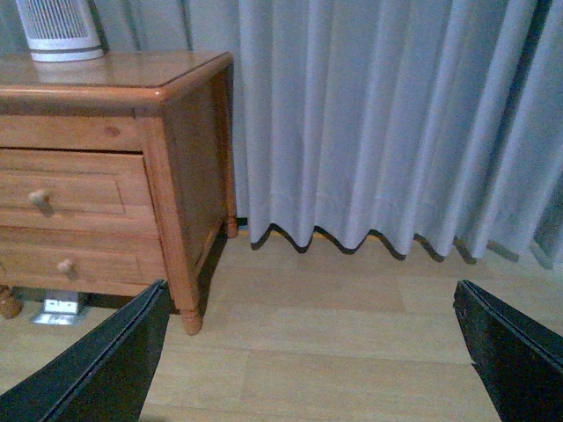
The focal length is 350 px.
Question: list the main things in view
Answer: I can see a wooden cabinet with drawers, a white ridged object on top of it, a pale blue-grey curtain, a light wood-look floor and two dark gripper fingers.

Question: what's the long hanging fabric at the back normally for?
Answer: It's normally used to block light or give privacy.

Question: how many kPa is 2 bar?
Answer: 2 bar is 200 kPa.

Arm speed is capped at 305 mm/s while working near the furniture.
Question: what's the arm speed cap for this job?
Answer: 305 mm/s

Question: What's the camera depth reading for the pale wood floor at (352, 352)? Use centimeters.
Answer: 70.7

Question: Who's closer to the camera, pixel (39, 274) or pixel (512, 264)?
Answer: pixel (39, 274)

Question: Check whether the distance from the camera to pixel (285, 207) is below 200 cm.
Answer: Yes

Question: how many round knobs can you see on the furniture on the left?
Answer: Two round knobs are visible.

